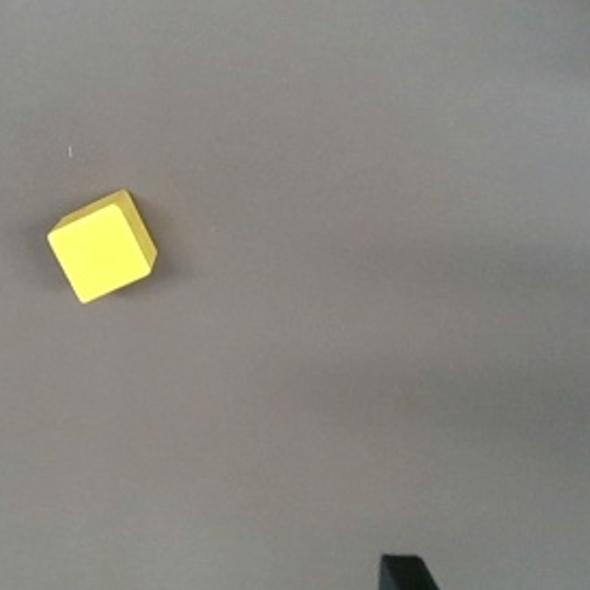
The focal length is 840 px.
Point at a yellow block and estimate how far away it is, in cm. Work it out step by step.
Pixel: (102, 246)
Endpoints: (84, 207), (122, 286)
Size in the image = √((122 − 84)² + (286 − 207)²) = 88 px
Physical size ≈ 5.5 cm
Depth = focal length × physical size ÷ size in the image = 840 × 5.5 ÷ 88 = 52.5 cm
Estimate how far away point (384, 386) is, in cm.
58.4
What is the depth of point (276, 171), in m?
0.547
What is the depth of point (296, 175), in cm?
54.7
